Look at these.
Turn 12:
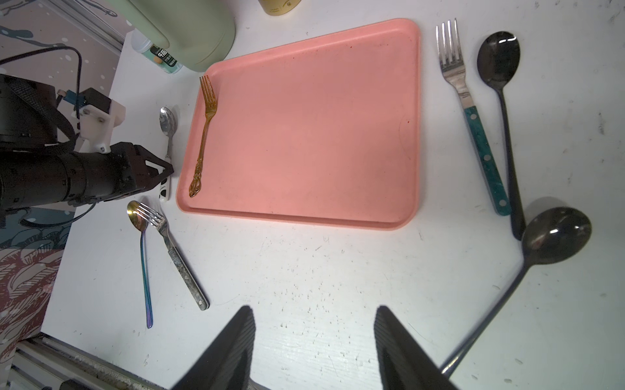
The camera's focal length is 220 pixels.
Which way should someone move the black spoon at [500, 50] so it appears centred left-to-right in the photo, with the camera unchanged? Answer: Left.
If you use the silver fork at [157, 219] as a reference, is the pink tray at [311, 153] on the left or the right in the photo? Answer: Right.
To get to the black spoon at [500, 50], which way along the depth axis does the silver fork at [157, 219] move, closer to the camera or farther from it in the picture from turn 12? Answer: Closer.
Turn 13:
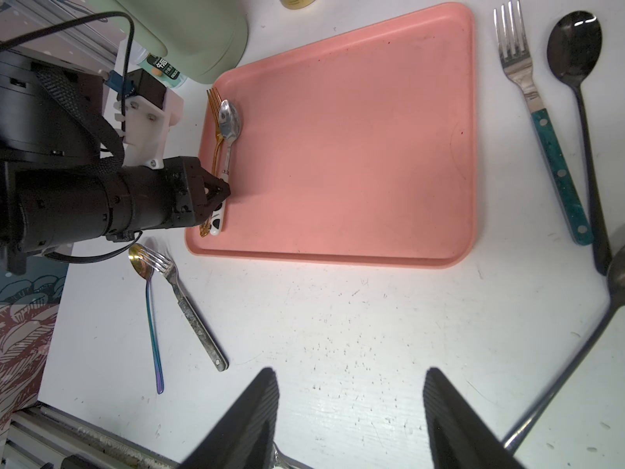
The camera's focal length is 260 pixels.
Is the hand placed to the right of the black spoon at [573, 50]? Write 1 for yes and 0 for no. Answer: 0
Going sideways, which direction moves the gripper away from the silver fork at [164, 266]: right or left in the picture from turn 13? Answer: Right.
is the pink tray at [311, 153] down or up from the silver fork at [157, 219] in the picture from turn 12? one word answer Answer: Up.
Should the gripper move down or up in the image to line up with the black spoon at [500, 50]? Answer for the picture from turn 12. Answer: Up.
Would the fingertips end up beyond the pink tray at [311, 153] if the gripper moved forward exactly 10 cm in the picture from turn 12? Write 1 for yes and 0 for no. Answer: 0
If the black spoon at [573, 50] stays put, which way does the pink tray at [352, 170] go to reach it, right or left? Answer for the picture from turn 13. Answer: Right.
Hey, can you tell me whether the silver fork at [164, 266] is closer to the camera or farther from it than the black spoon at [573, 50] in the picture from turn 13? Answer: Farther.
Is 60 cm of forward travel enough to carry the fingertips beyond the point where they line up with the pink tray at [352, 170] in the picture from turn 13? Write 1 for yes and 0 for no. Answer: 1
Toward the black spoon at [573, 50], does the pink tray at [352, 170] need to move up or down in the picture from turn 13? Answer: Up.
